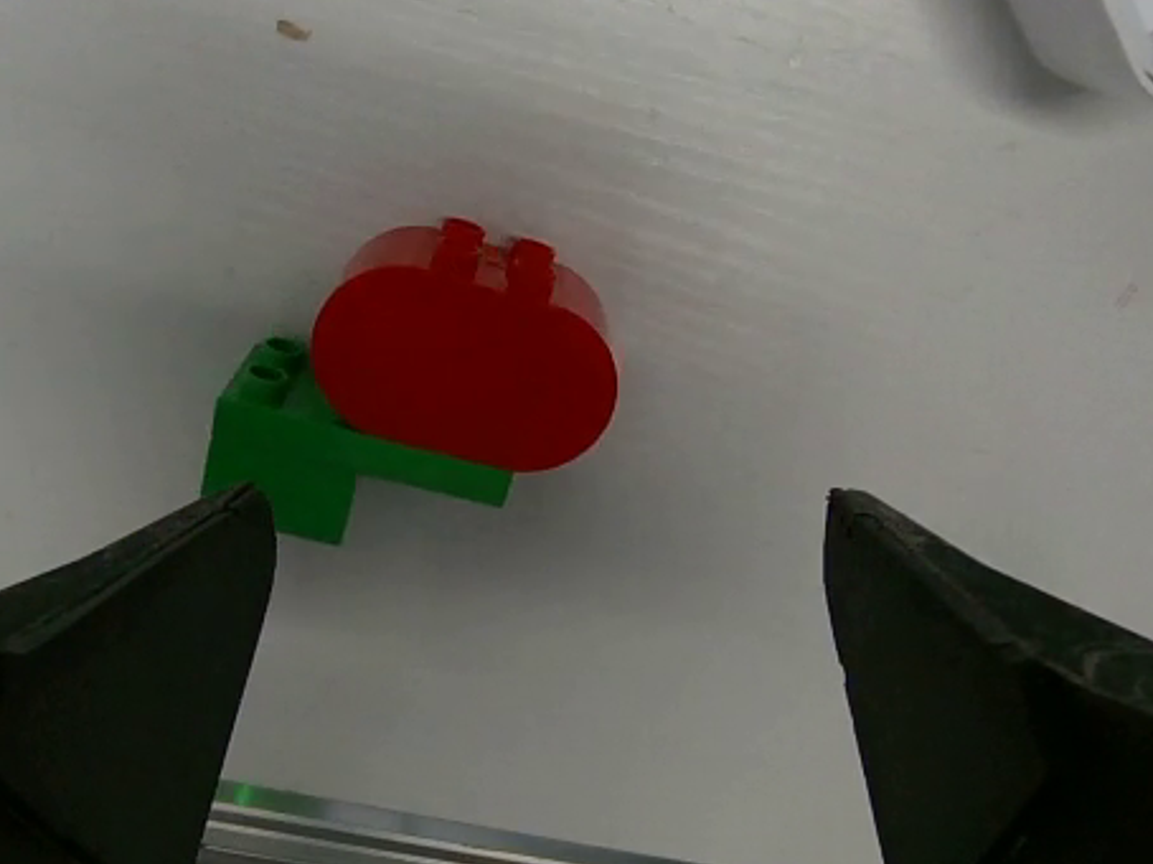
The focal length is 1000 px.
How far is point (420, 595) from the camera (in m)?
0.27
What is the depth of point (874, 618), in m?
0.12
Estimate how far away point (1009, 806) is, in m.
0.08
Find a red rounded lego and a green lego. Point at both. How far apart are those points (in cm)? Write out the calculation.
Red rounded lego: pixel (460, 349), depth ≈ 20.3 cm
Green lego: pixel (280, 438), depth ≈ 20.9 cm
Gap across the image ≈ 4.3 cm
Depth gap = 20.9 − 20.3 = 0.6 cm
Distance = √(gap across the image² + depth gap²) = √(4.3² + 0.6²) = 4.3 cm
